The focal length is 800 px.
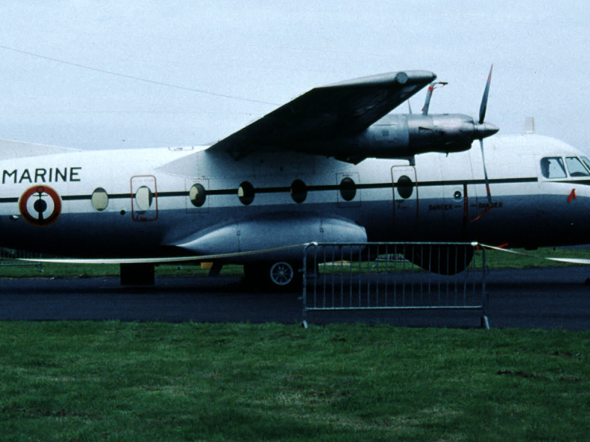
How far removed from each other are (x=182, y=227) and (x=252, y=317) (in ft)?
18.6

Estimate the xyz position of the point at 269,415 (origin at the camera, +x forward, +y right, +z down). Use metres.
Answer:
(7.11, -0.23, 1.71)

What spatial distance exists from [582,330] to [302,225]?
782cm

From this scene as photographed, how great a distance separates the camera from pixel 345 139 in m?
18.5

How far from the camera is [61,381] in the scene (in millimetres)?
8486

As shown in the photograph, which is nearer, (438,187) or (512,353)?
(512,353)

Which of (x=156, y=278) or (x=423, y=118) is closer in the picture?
(x=423, y=118)

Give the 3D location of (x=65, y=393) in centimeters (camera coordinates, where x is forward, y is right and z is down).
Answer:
(782, -226, 171)

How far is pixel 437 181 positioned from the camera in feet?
65.1

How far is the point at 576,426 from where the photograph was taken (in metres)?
6.77

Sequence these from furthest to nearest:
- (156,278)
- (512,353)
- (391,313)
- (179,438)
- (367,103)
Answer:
(156,278)
(367,103)
(391,313)
(512,353)
(179,438)

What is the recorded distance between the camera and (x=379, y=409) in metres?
7.34

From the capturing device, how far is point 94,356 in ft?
32.7

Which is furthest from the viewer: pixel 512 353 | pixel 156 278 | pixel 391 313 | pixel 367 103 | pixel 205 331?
pixel 156 278

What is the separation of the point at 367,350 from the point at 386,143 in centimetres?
877

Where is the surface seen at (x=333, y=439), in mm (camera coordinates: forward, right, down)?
(6396, 294, 1713)

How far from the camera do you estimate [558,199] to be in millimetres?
20363

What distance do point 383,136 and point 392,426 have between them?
12187mm

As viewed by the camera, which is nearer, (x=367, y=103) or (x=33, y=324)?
(x=33, y=324)

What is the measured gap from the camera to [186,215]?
19.3 metres

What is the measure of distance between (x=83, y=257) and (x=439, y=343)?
12.0 metres

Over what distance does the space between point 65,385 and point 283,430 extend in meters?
2.79

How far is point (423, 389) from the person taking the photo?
813cm
